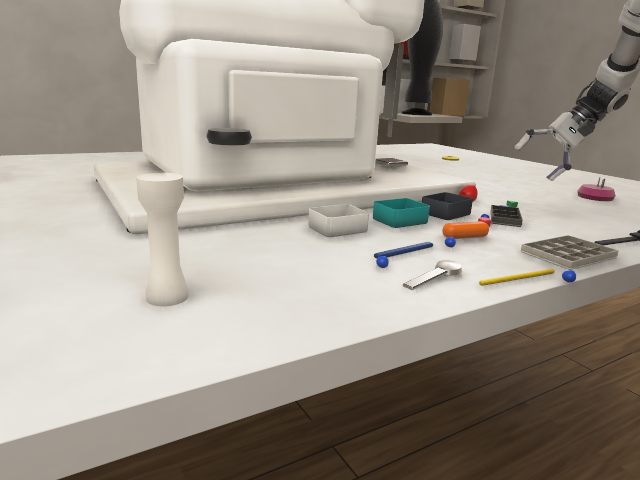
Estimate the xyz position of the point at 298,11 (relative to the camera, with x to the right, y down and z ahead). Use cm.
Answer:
(-5.6, -59.8, 122.4)

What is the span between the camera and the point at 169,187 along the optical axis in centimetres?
61.7

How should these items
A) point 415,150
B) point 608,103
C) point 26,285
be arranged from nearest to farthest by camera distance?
point 26,285, point 608,103, point 415,150

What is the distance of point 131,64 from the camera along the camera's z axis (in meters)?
3.796

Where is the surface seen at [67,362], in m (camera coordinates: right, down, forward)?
(-0.284, 0.138, 0.525)

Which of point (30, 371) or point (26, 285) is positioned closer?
point (30, 371)

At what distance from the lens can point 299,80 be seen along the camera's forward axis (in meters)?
1.115

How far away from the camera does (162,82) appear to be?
113.0 cm

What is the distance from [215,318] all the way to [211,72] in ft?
2.035

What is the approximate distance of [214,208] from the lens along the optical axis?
1.018 m

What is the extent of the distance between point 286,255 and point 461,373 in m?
1.309

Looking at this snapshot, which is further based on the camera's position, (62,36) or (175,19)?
(62,36)

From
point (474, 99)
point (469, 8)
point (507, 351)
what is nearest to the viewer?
point (507, 351)

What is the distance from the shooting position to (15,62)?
341.1cm

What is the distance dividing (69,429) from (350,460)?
1.162 m

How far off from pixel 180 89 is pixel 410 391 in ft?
4.403

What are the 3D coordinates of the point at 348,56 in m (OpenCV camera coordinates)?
(0.073, -0.471, 1.201)

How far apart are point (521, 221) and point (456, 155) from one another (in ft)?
4.224

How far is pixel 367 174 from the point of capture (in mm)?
1331

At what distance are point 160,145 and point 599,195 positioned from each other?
4.337ft

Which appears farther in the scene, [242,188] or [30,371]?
[242,188]

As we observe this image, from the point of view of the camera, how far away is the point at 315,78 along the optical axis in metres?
1.134

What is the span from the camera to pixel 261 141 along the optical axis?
111.5 centimetres
